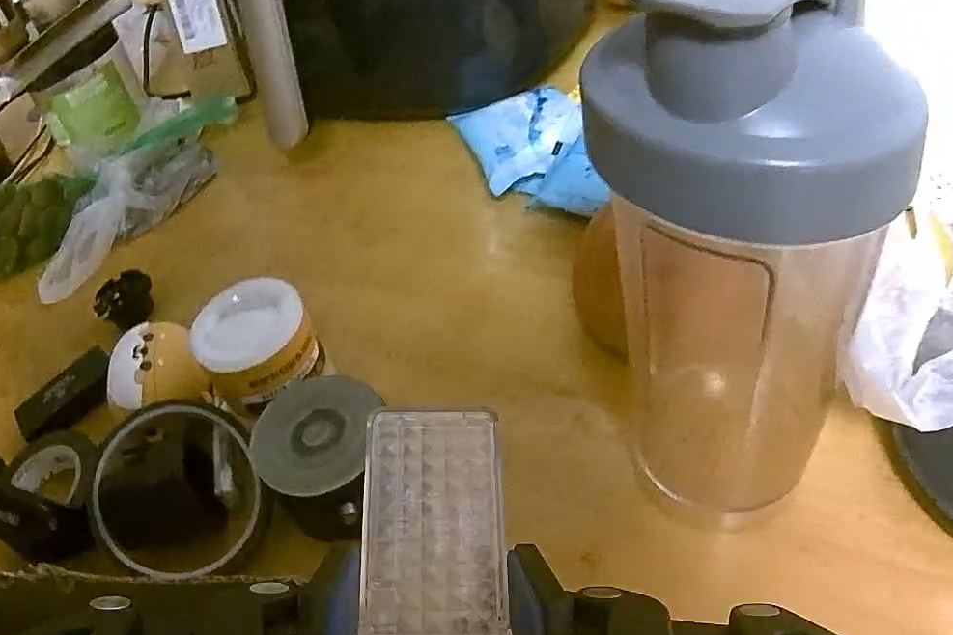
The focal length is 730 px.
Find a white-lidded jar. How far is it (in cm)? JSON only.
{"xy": [252, 339], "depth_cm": 30.4}
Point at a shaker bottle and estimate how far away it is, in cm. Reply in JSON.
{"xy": [757, 138], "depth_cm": 13.2}
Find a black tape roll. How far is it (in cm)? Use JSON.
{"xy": [59, 452], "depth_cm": 34.9}
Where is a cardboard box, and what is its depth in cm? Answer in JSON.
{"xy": [204, 60], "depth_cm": 56.9}
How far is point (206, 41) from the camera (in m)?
0.555
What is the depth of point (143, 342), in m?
0.345
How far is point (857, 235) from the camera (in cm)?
14.1
